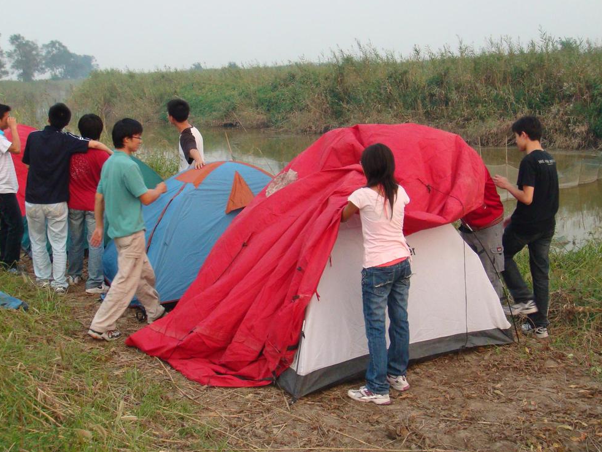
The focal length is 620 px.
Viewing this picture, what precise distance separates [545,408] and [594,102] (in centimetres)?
1263

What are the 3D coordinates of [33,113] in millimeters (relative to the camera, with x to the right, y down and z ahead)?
(-6410, -2683, 14854)

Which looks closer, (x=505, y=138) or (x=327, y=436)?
(x=327, y=436)

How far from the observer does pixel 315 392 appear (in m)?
4.10

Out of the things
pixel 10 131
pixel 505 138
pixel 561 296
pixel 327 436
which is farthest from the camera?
pixel 505 138

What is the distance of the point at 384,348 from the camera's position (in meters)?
3.87

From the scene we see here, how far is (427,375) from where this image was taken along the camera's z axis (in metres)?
4.36

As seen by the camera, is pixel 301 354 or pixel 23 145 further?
pixel 23 145

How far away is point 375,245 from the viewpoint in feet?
12.4

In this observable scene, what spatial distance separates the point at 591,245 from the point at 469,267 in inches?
102

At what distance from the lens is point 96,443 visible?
2836 millimetres

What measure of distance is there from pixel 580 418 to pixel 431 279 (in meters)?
1.29

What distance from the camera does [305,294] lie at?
12.7 feet

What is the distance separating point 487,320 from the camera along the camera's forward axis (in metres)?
4.68

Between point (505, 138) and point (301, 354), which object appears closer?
point (301, 354)

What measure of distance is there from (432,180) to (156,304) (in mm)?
2423

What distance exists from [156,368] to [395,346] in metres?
1.65

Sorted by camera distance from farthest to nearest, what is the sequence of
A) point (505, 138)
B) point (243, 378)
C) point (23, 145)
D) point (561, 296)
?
point (505, 138) > point (23, 145) > point (561, 296) > point (243, 378)

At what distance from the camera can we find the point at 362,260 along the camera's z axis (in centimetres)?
428

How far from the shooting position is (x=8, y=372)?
345 centimetres

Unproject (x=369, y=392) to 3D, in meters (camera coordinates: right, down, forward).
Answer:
(0.43, 1.05, 3.96)

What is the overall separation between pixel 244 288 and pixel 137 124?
1.52 m

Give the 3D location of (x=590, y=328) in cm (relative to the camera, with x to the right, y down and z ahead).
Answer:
(228, 81, 495)
